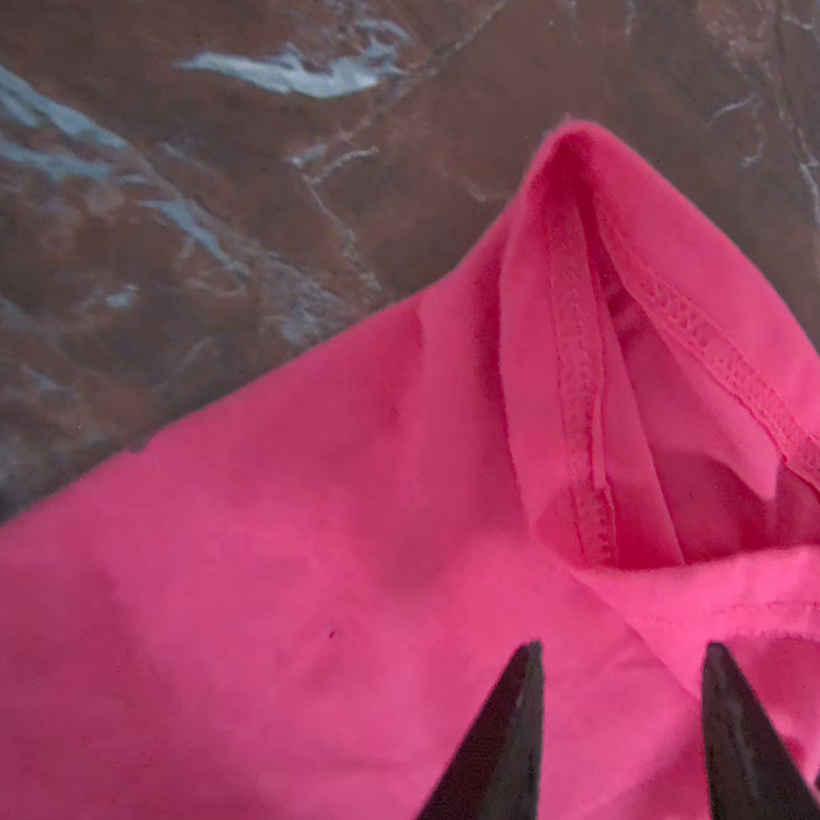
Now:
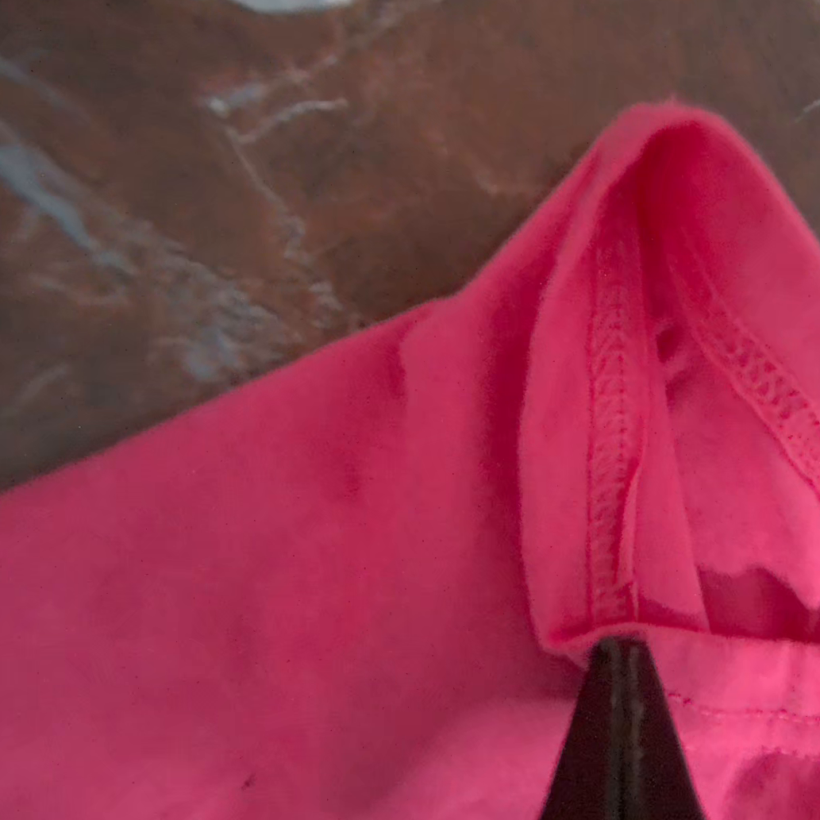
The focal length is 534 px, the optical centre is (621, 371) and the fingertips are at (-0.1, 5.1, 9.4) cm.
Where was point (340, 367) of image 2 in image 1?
[380, 330]
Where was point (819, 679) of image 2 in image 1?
[768, 575]
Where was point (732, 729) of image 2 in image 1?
[699, 629]
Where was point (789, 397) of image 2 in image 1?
[703, 328]
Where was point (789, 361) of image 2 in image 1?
[697, 299]
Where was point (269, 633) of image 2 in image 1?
[341, 523]
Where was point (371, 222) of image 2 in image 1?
[399, 229]
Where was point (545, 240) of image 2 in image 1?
[504, 229]
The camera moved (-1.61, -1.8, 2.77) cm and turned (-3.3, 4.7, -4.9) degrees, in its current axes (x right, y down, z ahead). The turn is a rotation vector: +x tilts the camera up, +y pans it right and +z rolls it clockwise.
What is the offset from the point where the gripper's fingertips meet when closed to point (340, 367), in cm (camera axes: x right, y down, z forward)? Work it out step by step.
Match in image 1: (380, 330)
Lens distortion: small
Corrected for the turn = (380, 330) rotated by (3.3, -4.7, 4.9) degrees = (329, 273)
Shift in y = 273 − 367 = -94 px
Pixels from centre = 273 − 371 = -98 px
Depth = (focal length × move down − pixels from centre × move ahead) ÷ shift = (534 × (-1.8) − (-98) × 2.77) ÷ (-94) = (-961.2 − (-271.46)) ÷ (-94) = -689.74 ÷ (-94) = 7.3 cm
Right of the camera = (x − centre x) × depth ÷ focal length = (340 − 621) × 7.3 ÷ 534 = -3.8 cm
Down from the camera = (y − centre y) × depth ÷ focal length = (367 − 371) × 7.3 ÷ 534 = -0.1 cm
Offset = (right, down, depth) − fingertips = (-3.8, -0.1, 7.3) − (-0.1, 5.1, 9.4) = (-3.7, -5.2, -2.1) cm
Between the fingers? no
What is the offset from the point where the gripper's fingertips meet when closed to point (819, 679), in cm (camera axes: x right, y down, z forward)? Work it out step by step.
Match in image 1: (768, 575)
Lens distortion: small
Corrected for the turn = (768, 575) rotated by (3.3, -4.7, 4.9) degrees = (704, 547)
Shift in y = 547 − 679 = -132 px
Pixels from centre = 547 − 371 = 176 px
Depth = (focal length × move down − pixels from centre × move ahead) ÷ shift = (534 × (-1.8) − 176 × 2.77) ÷ (-132) = (-961.2 − 487.52) ÷ (-132) = -1448.72 ÷ (-132) = 11.0 cm
Right of the camera ≈ 4.1 cm
Down from the camera ≈ 5.9 cm
Offset = (right, down, depth) − fingertips = (4.1, 5.9, 11.0) − (-0.1, 5.1, 9.4) = (4.2, 0.8, 1.6) cm
Between the fingers? maybe
